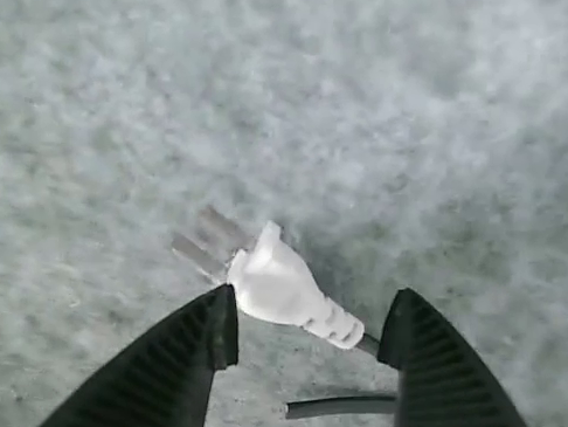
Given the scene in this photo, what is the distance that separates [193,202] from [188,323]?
0.114ft

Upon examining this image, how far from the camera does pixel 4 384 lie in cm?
16.6

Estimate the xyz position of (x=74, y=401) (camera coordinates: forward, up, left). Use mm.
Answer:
(89, -32, 35)

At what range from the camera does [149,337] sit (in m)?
0.105

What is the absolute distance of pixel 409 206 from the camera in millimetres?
130

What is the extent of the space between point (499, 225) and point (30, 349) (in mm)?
138

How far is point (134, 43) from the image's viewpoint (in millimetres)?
117

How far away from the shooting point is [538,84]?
4.55 inches

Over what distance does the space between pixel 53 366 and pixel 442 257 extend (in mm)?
119

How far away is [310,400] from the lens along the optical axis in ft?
0.528

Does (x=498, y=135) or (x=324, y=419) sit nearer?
(x=498, y=135)

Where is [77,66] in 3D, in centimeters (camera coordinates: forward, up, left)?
(12.0, 3.3, 4.7)

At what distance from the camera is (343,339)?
0.451ft

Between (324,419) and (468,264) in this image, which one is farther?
(324,419)

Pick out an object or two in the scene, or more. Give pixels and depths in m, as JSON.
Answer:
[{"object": "white moulded two-prong plug", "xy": [278, 282], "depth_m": 0.123}]

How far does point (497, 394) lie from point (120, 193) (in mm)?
96

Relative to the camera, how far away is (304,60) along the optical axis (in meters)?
0.116

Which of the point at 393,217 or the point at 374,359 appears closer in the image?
the point at 393,217
